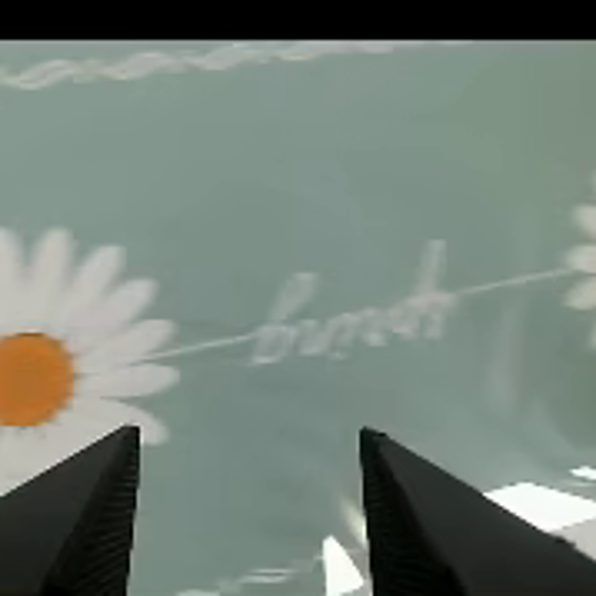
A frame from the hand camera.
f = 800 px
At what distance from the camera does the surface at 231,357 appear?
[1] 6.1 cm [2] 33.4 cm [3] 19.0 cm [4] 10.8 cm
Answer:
2
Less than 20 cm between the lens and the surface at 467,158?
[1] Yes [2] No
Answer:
2
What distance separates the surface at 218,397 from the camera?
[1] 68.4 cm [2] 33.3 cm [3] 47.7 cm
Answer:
2
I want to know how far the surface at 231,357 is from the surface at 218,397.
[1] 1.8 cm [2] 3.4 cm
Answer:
1
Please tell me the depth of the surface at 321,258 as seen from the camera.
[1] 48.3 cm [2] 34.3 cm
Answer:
2
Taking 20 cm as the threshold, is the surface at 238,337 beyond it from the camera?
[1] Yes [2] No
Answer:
1
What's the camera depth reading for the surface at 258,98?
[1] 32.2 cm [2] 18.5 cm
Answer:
1
